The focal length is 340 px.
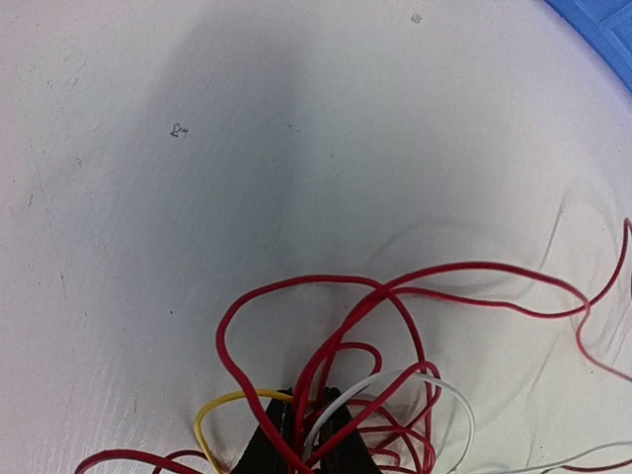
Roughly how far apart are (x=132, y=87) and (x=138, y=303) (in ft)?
0.21

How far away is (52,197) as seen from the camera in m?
0.08

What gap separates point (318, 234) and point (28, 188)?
3.68 inches

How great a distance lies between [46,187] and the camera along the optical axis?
8.2 cm

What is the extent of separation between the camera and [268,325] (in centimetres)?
9.4

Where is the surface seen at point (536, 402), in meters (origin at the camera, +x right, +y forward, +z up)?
(0.102, 0.112, -0.076)

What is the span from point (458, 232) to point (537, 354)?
0.07 m

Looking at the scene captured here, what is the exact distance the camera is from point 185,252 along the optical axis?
8.9 centimetres

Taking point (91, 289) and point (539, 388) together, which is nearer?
point (91, 289)

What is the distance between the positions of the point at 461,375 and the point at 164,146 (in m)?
0.12

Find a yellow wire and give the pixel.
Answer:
[235, 396]

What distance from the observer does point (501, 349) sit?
0.349 feet

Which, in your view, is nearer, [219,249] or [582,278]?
[219,249]

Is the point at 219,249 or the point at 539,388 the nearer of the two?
the point at 219,249

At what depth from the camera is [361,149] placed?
0.314 ft

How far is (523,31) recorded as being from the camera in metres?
0.10

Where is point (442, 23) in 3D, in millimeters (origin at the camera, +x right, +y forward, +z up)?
(49, 99, 75)

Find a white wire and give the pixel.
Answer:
[449, 390]

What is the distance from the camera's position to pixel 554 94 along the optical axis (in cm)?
10.7
